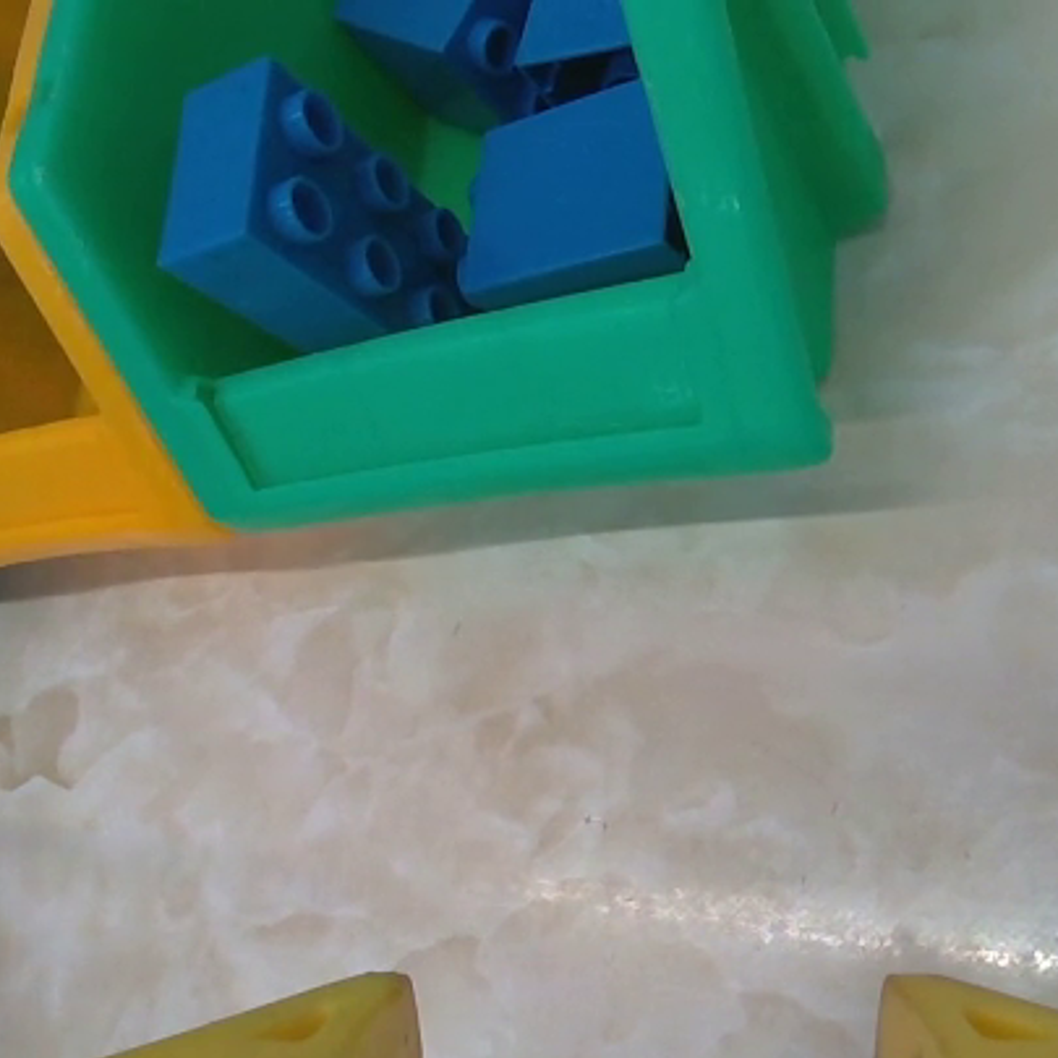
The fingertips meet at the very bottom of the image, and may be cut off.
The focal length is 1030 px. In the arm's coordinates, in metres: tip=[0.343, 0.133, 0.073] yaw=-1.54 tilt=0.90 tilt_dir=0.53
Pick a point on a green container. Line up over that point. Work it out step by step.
Green container: at (680, 377)
Spot straight below the gripper: (879, 1003)
Error right in the image ~ -0.007 m
Error up in the image ~ 0.080 m
Image right, in the arm's axes = (cos(yaw), sin(yaw)) = (cos(-1.54), sin(-1.54)) = (0.031, -1.000)
Image up, in the arm's axes = (-sin(yaw), cos(yaw)) = (1.000, 0.031)
Move = error right * image right + error up * image up = -0.007 * (0.031, -1.000) + 0.080 * (1.000, 0.031) = (0.080, 0.009) m
Target = tip + move = (0.343, 0.133) + (0.080, 0.009) = (0.423, 0.142) m
Length of the move = sqrt(0.080**2 + 0.009**2) = 0.081 m
Already lined up (within 0.02 m)? 0.081 >= 0.02, so no
